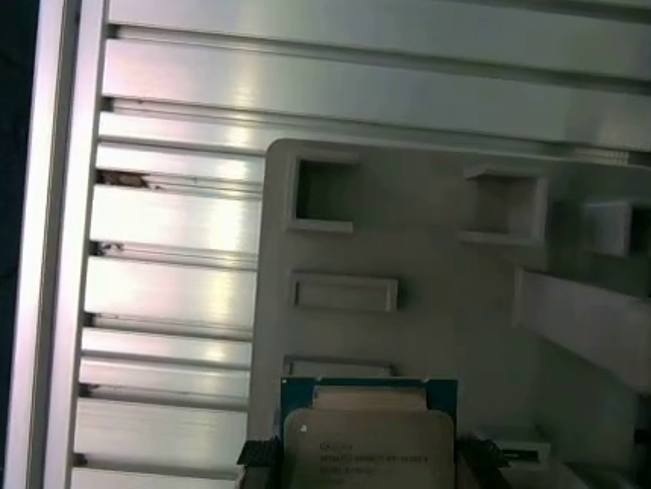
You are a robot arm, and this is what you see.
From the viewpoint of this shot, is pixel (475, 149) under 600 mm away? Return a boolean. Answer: true
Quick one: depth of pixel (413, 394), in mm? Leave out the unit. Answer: 152
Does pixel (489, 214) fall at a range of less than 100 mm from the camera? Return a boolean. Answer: false
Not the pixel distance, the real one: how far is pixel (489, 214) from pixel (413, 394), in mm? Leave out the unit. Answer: 195
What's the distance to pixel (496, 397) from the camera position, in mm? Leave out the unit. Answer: 334
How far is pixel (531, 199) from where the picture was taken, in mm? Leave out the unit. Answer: 292
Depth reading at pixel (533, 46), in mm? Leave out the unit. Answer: 329
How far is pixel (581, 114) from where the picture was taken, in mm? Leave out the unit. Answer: 331
